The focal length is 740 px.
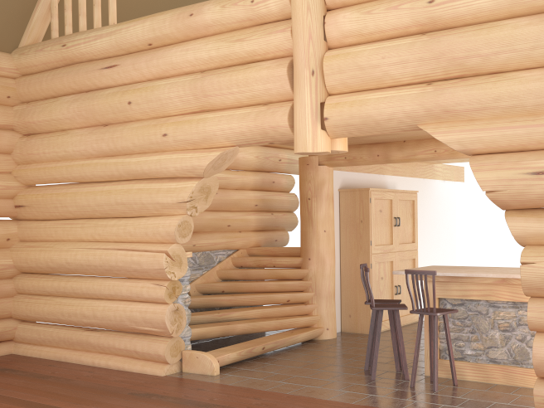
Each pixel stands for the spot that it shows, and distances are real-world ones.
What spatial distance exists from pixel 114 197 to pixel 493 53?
517 cm

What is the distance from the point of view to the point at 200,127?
866 cm

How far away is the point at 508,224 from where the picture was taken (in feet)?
21.6

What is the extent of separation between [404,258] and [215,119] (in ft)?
18.7

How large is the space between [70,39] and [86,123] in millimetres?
1172

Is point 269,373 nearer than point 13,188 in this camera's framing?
Yes

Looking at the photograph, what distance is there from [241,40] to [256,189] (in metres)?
4.56

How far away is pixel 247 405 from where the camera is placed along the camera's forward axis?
7458 mm

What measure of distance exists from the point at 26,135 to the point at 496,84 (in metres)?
7.09

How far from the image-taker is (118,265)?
9405 mm

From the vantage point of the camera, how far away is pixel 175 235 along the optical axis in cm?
901

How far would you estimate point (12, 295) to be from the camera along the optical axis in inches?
427

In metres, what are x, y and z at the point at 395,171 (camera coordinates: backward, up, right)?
(-14.11, 0.62, 2.37)

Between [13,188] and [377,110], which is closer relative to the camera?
[377,110]

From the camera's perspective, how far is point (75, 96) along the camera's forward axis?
10.1 metres

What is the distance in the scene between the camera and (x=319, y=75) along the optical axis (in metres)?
7.71

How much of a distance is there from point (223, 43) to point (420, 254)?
7.88 metres

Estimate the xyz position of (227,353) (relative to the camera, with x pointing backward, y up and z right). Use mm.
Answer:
(-9343, -1917, -568)

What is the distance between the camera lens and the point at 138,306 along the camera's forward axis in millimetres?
9274

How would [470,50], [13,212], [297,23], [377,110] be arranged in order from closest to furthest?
[470,50] < [377,110] < [297,23] < [13,212]

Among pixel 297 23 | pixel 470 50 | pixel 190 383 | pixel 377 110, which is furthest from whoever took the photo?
pixel 190 383

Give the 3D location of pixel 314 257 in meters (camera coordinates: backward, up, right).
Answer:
(-11.64, -0.85, 0.68)

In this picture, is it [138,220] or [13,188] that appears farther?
[13,188]
